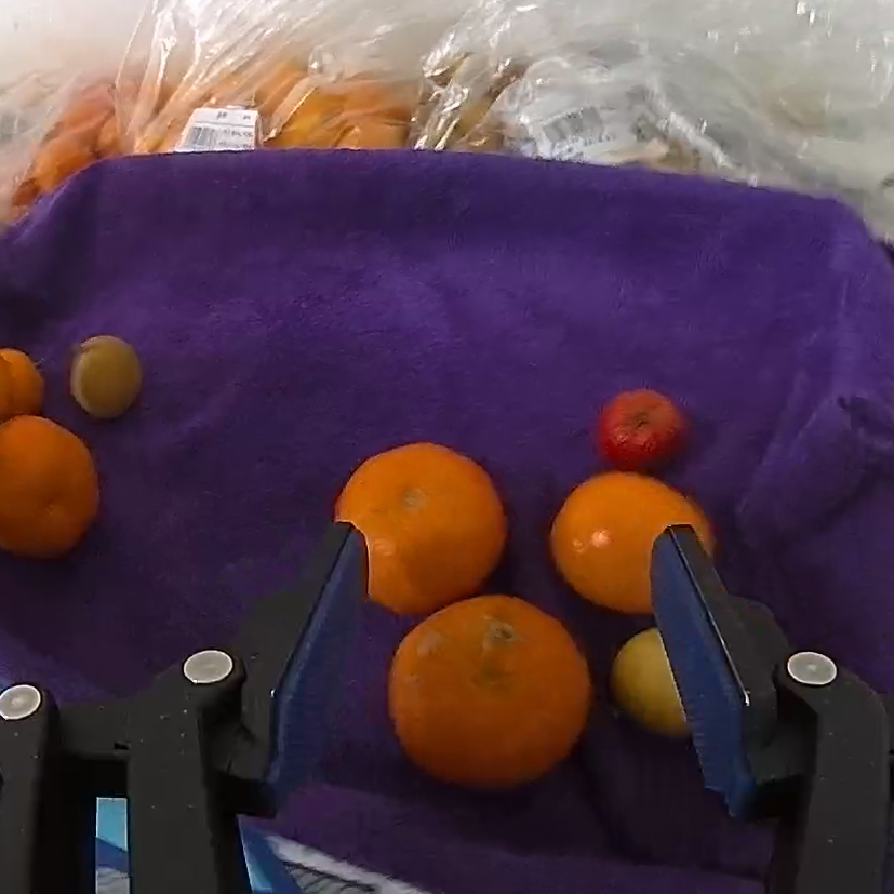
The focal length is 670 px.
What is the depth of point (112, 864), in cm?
11.1
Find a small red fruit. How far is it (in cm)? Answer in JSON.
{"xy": [643, 426], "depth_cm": 16.6}
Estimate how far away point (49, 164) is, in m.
0.292
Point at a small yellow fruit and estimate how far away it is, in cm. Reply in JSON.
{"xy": [643, 684], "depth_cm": 12.4}
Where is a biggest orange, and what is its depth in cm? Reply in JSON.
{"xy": [486, 684], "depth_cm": 11.5}
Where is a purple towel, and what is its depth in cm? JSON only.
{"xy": [319, 309], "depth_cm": 22.8}
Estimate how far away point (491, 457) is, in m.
0.180
